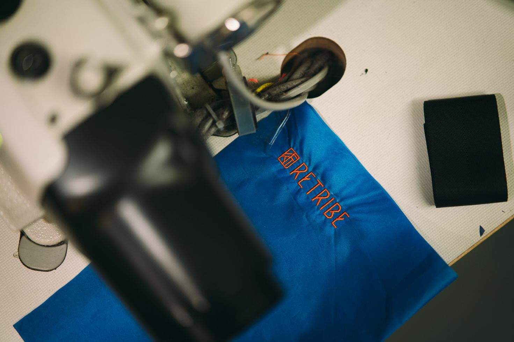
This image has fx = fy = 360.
In the real world, how long is the black webbing strap @ 465,151 (cm)? Format: JSON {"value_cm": 10.1}
Give the true size of the orange embroidered logo @ 318,197 along its longest axis. [cm] Format: JSON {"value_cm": 8.8}
how wide the black webbing strap @ 465,151 is (cm)? Format: JSON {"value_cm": 7.0}
Estimate the metal machine part @ 241,106's real width, not how big it looks in the image. [cm] Format: JSON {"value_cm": 1.6}
how big is the metal machine part @ 241,106 lengthwise
[cm] Format: JSON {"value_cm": 6.5}
I'd like the distance from the camera to the metal machine part @ 241,106. [cm] Format: JSON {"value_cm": 29.5}
Depth to the orange embroidered logo @ 318,197, please. [cm] Format: JSON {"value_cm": 35.8}
